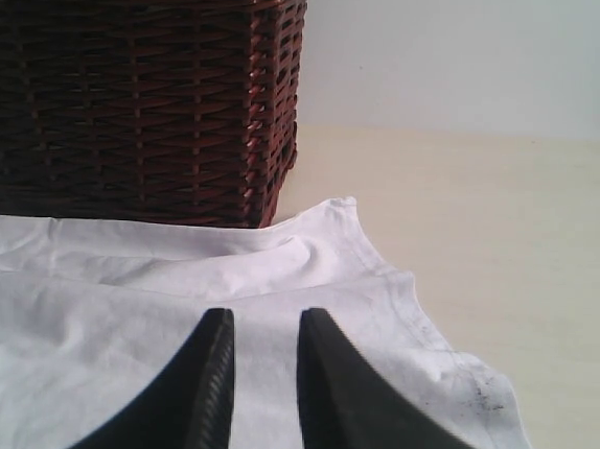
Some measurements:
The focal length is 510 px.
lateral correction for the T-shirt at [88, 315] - Left.
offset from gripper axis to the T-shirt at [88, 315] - 0.117 m to the left, then 0.118 m down.
